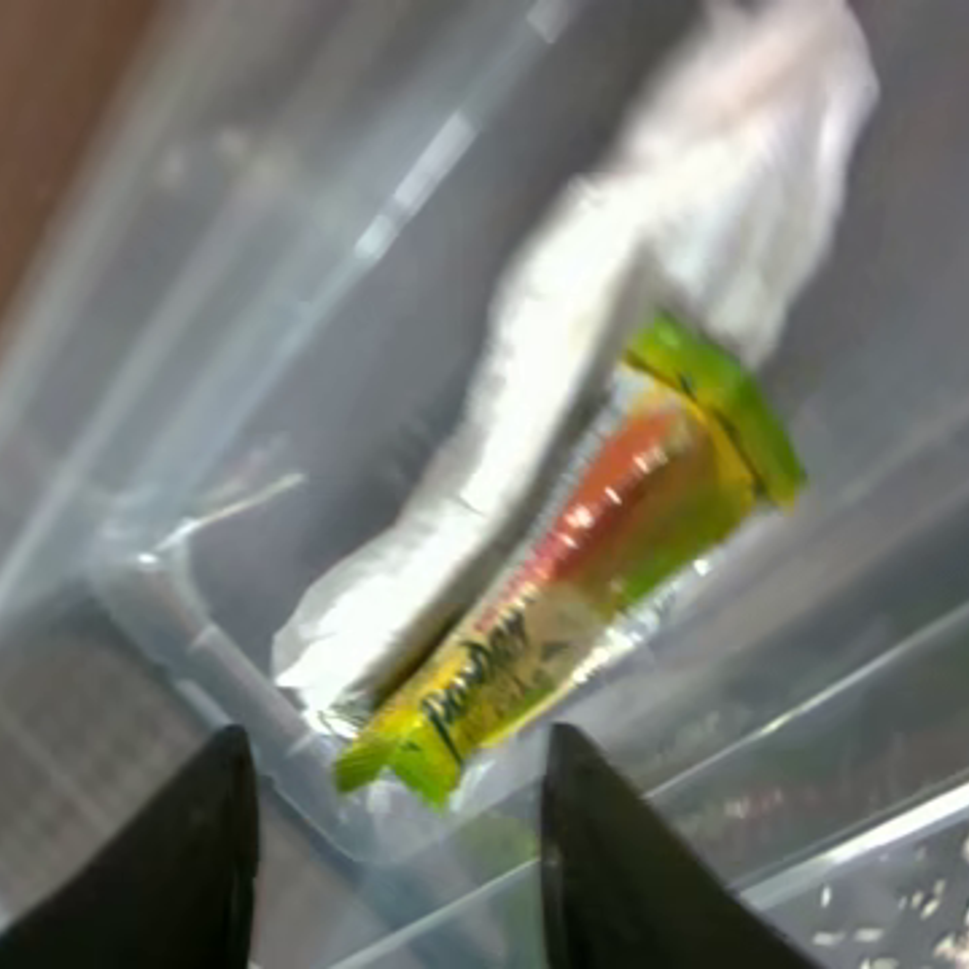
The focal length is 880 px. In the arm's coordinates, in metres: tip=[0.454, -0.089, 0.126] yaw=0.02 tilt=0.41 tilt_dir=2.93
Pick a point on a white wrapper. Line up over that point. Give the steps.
White wrapper: at (693, 227)
Spot straight below the gripper: (581, 498)
Offset right in the picture ≈ 0.016 m
Offset up in the picture ≈ 0.056 m
Picture right, in the arm's axes = (cos(yaw), sin(yaw)) = (cos(0.02), sin(0.02)) = (1.000, 0.020)
Picture up, in the arm's axes = (-sin(yaw), cos(yaw)) = (-0.020, 1.000)
Move = offset right * picture right + offset up * picture up = 0.016 * (1.000, 0.020) + 0.056 * (-0.020, 1.000) = (0.015, 0.056) m
New position = tip + move = (0.454, -0.089) + (0.015, 0.056) = (0.469, -0.033) m
Distance to move = sqrt(0.015^2 + 0.056^2) = 0.058 m
Lined up to begin with (within 0.02 m)? 0.058 >= 0.02, so no
